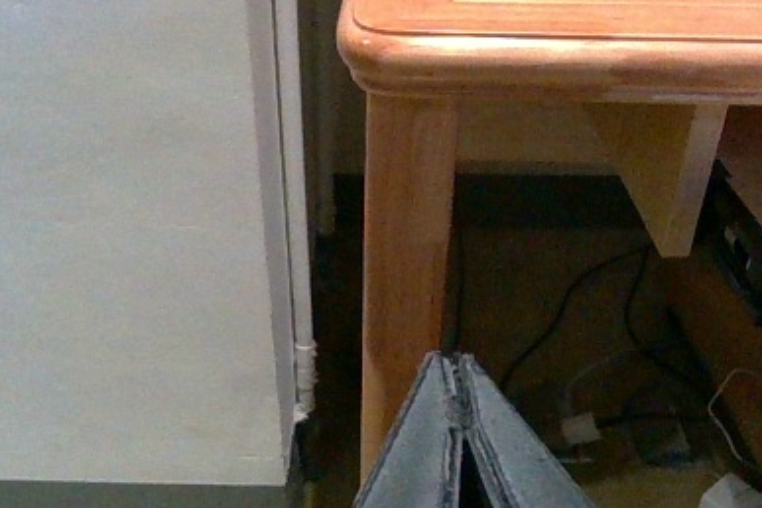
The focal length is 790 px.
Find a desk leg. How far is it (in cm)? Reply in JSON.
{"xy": [412, 132], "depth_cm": 31.5}
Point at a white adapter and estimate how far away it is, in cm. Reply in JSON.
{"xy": [733, 503], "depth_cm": 97.7}
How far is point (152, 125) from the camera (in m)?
0.64
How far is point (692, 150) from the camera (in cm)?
31.4
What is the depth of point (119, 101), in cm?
62.5
